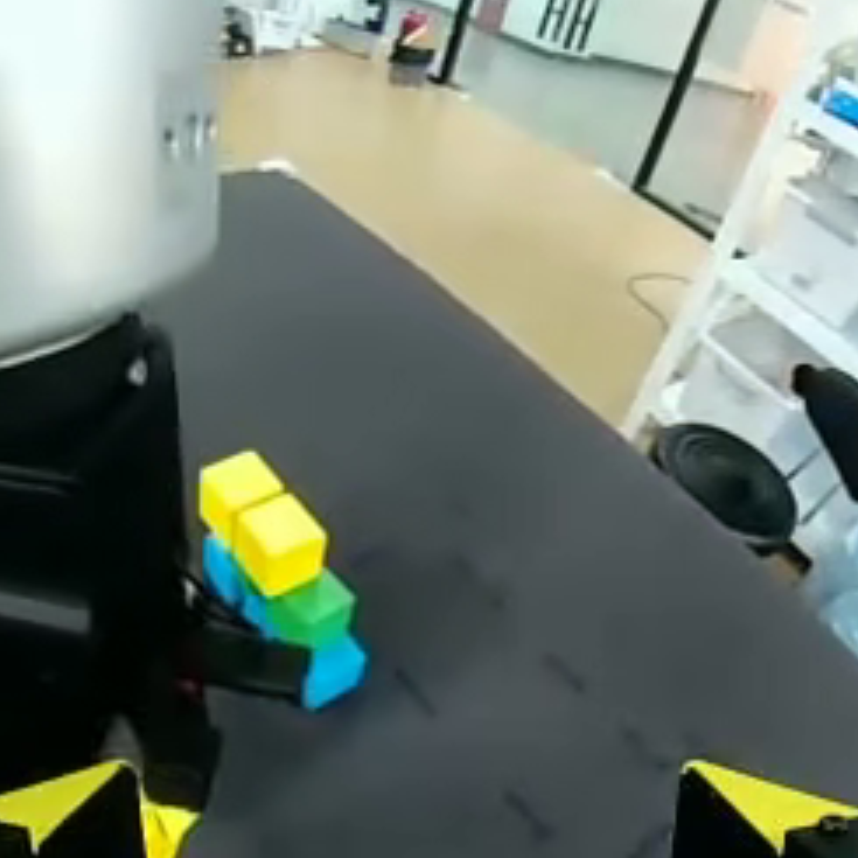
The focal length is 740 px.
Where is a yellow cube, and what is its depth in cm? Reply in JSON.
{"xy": [278, 537], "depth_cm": 32.3}
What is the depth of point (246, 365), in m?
0.54
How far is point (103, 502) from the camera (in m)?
0.13
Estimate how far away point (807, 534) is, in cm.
131.0
